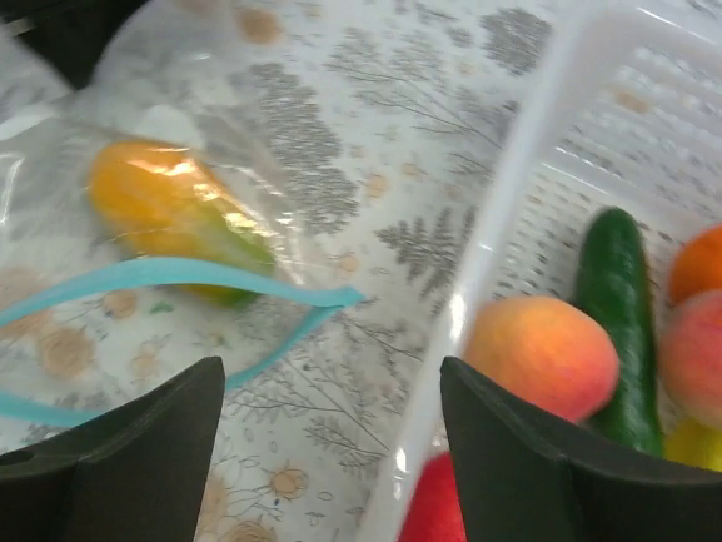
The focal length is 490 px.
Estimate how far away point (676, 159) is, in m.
0.32
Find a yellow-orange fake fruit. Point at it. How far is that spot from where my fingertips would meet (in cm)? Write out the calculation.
Where the fingertips would meet: at (331, 369), depth ≈ 14.9 cm
Yellow-orange fake fruit: at (162, 200), depth ≈ 23.8 cm
Ahead = object depth − fingertip depth = 23.8 − 14.9 = 8.9 cm
Right of the fingertips ≈ -8.3 cm
Down from the fingertips ≈ -7.0 cm
Straight-line distance = √(ahead² + right² + down²) = √(8.9² + (-8.3)² + (-7.0)²) = 14.0 cm
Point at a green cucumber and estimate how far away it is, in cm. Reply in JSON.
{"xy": [612, 287], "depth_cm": 27.1}
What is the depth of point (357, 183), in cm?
32.1
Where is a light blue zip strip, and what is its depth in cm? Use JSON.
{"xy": [142, 272], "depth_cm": 19.8}
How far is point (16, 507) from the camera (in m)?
0.05
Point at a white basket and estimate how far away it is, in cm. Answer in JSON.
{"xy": [626, 124], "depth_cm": 30.6}
